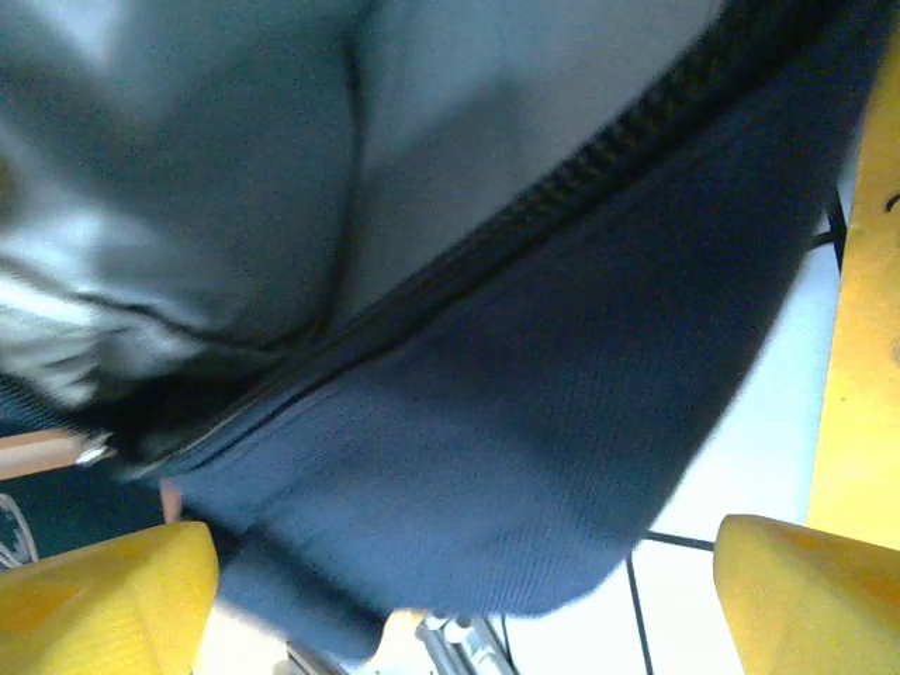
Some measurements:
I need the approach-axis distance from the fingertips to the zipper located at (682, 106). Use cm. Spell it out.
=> two centimetres
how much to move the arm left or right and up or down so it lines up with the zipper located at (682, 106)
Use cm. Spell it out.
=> three centimetres to the right, seven centimetres up
